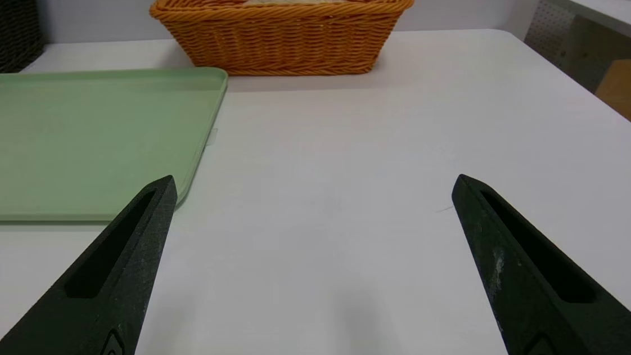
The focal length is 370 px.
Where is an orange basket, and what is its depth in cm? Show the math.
Pixel: (285, 39)
Edges: (174, 36), (388, 36)
Size in the image = 388 − 174 = 214 px
Real size ≈ 24.4 cm
Distance from the camera = focal length × real size ÷ size in the image = 370 × 24.4 ÷ 214 = 42.2 cm
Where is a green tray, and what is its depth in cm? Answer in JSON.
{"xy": [45, 144], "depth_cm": 35.8}
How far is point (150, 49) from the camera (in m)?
0.560
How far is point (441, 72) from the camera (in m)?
0.448
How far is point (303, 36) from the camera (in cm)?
40.9
